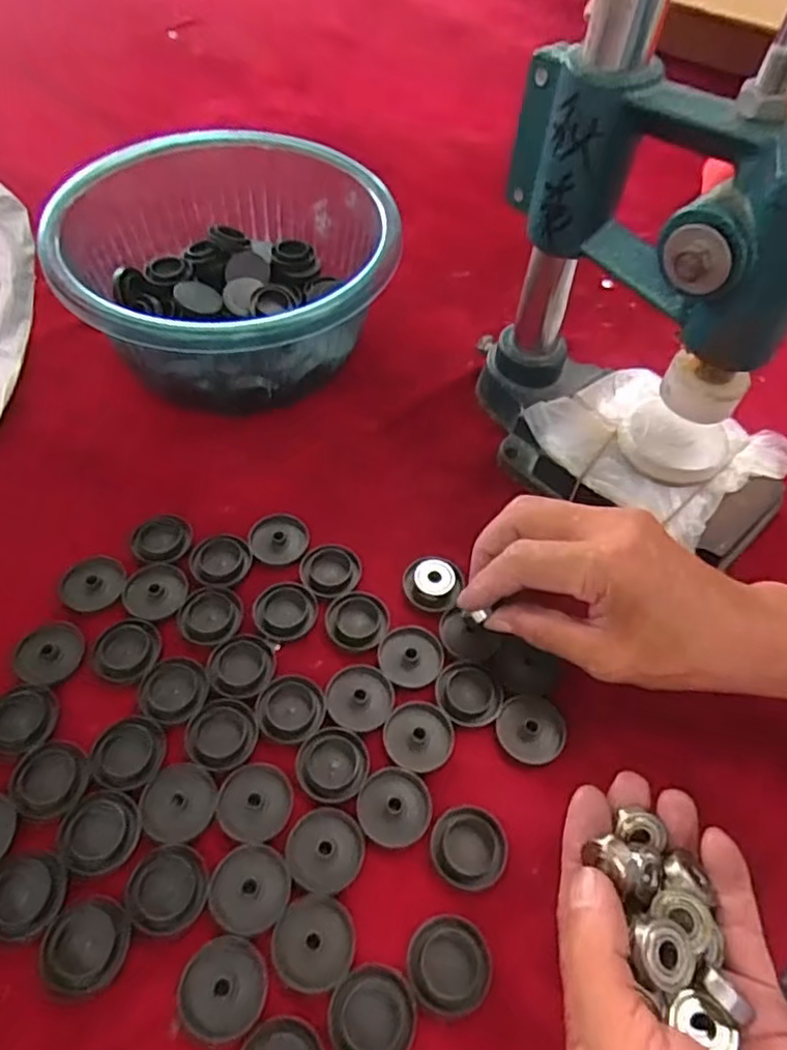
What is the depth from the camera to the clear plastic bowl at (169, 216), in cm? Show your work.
Opposite edges: (36, 248), (402, 248)
Actual size across the view ≈ 24.2 cm
Size in the image = 402 - 36 = 366 px
Focal length ≈ 670 px
Depth = focal length · actual size / size in the image = 670 · 24.2 / 366 = 44.3 cm
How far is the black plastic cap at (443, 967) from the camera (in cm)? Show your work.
Opposite edges: (448, 916), (448, 1018)
Actual size across the view ≈ 4.1 cm
Size in the image = 1018 - 916 = 102 px
Depth = focal length · actual size / size in the image = 670 · 4.1 / 102 = 26.9 cm
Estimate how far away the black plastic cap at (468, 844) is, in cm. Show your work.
Opposite edges: (468, 806), (468, 892)
Actual size across the view ≈ 3.8 cm
Size in the image = 892 - 806 = 86 px
Depth = focal length · actual size / size in the image = 670 · 3.8 / 86 = 29.6 cm
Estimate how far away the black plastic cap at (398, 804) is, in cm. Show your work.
Opposite edges: (392, 766), (393, 851)
Actual size across the view ≈ 3.8 cm
Size in the image = √((393 - 392)² + (851 - 766)²) = 85 px
Depth = focal length · actual size / size in the image = 670 · 3.8 / 85 = 30.0 cm
